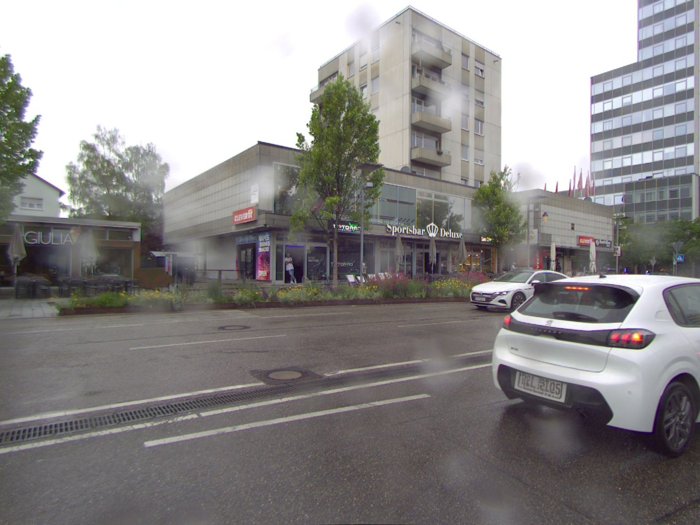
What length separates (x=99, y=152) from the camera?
60.2m

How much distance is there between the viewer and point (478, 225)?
31.8 meters

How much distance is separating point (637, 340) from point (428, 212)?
36.1 m

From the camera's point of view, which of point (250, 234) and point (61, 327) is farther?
point (250, 234)

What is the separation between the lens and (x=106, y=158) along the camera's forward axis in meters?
63.5

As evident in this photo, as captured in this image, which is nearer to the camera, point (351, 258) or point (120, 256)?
point (351, 258)

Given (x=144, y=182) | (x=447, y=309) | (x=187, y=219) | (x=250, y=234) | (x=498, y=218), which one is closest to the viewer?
(x=447, y=309)

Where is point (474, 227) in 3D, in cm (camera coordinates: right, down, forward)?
(938, -254, 3194)

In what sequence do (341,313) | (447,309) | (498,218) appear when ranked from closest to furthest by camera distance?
(341,313) → (447,309) → (498,218)

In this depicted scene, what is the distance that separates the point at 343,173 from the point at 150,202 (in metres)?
53.7

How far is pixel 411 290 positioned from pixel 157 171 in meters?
61.2

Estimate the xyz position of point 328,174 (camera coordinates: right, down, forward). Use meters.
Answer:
(-1.04, -4.18, 21.30)

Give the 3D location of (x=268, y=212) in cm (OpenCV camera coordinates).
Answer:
(-443, -262, 2390)

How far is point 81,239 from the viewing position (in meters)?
24.3

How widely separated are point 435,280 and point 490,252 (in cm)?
2160

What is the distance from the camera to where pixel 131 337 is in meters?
8.58

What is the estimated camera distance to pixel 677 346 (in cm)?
348

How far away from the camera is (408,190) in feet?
104

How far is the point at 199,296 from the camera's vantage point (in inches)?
563

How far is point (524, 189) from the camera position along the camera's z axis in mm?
36770

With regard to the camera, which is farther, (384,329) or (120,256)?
(120,256)

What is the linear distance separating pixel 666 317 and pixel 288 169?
26602 millimetres

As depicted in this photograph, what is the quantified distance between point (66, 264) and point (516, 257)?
35.9 m
